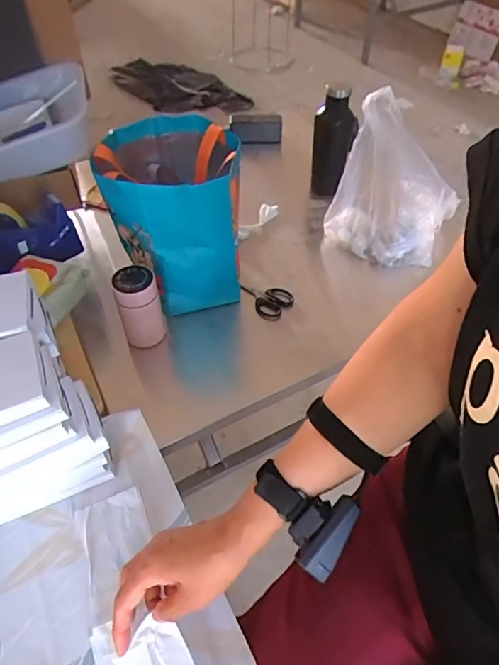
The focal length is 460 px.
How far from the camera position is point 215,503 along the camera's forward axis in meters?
1.09

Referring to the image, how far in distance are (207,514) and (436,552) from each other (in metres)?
0.78

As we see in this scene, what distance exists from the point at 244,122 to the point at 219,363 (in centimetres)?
70.1

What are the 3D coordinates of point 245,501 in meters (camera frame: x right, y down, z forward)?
(-0.003, 0.147, 0.402)

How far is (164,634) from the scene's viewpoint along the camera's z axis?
0.43m

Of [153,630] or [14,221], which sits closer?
[153,630]

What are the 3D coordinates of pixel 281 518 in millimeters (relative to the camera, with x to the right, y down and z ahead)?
(27, 157, 392)

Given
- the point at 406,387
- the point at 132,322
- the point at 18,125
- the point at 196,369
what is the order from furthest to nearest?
the point at 18,125 > the point at 196,369 > the point at 132,322 > the point at 406,387

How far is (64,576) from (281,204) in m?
1.02

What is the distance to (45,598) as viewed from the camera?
47.4 cm

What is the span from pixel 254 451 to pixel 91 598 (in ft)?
1.52

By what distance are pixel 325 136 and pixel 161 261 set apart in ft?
1.64

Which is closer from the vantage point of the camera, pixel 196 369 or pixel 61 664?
pixel 61 664

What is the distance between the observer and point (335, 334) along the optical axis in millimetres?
778

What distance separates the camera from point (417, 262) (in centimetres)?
87.8

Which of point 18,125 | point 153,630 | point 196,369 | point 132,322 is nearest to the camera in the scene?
point 153,630

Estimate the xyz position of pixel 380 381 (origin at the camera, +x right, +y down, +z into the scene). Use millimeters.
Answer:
(108, 40, 380)

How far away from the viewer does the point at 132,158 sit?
2.643 ft

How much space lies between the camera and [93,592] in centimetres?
47.5

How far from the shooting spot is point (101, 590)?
1.564 feet

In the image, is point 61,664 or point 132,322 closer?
point 61,664

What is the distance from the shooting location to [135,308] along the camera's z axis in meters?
0.68

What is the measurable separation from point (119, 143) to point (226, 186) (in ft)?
0.81
